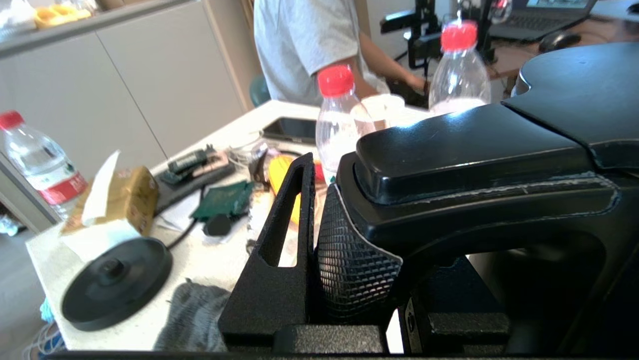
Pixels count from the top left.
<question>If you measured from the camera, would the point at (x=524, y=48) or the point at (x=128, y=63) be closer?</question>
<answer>Looks like the point at (x=524, y=48).</answer>
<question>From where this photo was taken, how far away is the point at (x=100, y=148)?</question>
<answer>Close to 150 centimetres.</answer>
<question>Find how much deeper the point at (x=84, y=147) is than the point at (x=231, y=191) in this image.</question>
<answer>Roughly 94 centimetres farther from the camera.</answer>
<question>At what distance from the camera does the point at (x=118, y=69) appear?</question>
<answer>Roughly 149 centimetres from the viewpoint.</answer>
